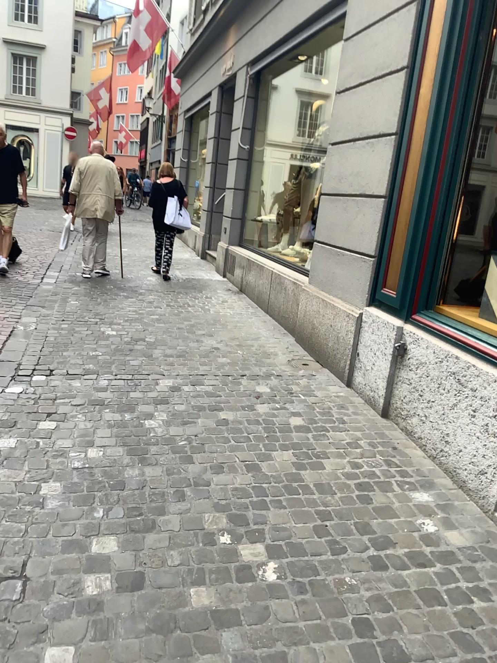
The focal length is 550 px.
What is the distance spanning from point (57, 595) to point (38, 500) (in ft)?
1.90

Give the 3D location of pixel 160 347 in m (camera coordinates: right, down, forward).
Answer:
(-0.71, 0.19, 4.48)

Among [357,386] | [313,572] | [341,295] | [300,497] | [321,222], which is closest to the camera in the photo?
[313,572]

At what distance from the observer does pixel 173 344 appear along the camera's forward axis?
458 centimetres

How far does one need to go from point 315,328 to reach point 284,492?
91.5 inches

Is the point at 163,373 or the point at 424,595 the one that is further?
the point at 163,373

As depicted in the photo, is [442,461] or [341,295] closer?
[442,461]

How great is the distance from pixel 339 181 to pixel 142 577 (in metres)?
3.42

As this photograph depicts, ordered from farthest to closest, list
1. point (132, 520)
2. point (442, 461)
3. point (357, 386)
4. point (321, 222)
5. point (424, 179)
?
point (321, 222), point (357, 386), point (424, 179), point (442, 461), point (132, 520)

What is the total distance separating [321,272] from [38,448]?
110 inches

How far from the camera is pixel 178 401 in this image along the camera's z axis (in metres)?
3.46

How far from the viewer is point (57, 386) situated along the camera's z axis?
11.4 ft

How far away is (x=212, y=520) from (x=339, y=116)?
3.45 meters

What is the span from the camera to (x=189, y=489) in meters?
2.47

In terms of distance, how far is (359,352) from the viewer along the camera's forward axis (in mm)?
3896

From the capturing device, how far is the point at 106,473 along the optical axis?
2.54 metres

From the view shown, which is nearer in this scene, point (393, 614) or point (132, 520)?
point (393, 614)

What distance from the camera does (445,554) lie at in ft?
7.18

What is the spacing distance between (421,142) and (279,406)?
1.85 metres

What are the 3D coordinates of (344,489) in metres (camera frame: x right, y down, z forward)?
(0.46, 0.78, 2.60)

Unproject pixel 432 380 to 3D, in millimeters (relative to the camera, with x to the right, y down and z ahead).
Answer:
(1018, 311, 3033)

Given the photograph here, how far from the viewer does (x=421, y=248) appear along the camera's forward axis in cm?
338

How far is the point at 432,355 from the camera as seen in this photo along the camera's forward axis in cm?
306
